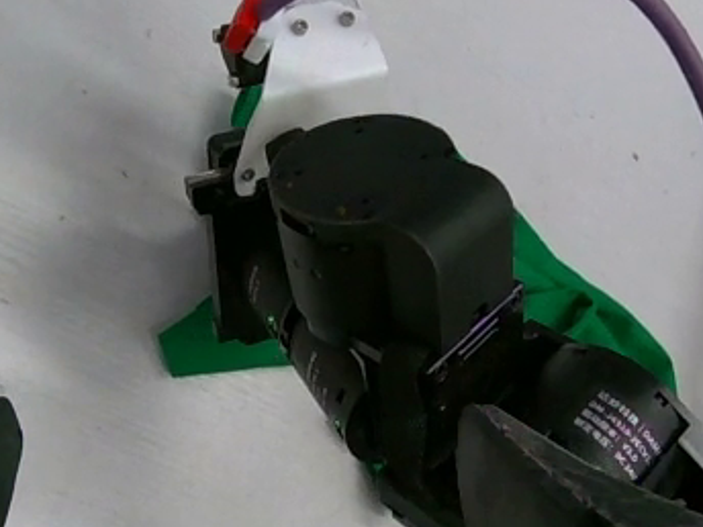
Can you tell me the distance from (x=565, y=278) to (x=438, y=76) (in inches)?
6.40

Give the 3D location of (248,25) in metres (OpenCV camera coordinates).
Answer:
(-0.039, -0.088, 0.304)

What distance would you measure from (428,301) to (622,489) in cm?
13.4

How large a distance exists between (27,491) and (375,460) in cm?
20.3

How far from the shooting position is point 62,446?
15.58 inches

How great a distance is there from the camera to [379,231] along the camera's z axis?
0.228 meters

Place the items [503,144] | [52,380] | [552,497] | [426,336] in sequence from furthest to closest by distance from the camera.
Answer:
[503,144]
[52,380]
[426,336]
[552,497]

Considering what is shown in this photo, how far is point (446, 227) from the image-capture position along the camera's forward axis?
22.5cm

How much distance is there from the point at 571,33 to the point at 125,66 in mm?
358

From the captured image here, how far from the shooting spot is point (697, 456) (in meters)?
0.253

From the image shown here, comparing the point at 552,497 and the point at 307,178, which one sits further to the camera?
the point at 307,178

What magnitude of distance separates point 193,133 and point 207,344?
0.120m

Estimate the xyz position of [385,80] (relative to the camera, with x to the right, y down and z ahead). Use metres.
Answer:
(0.012, -0.070, 0.318)

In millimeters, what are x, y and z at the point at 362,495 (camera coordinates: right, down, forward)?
(7, 145, 496)

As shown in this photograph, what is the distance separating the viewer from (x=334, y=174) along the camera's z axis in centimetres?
24.6

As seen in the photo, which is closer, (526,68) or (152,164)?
(152,164)

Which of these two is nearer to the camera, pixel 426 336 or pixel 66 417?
pixel 426 336

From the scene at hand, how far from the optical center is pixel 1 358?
38.3 cm

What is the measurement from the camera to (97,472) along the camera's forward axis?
0.404m

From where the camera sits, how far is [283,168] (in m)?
0.252

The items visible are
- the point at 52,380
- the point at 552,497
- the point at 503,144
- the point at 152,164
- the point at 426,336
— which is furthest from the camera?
the point at 503,144

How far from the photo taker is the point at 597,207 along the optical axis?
0.640 m

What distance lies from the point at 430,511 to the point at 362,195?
98 millimetres
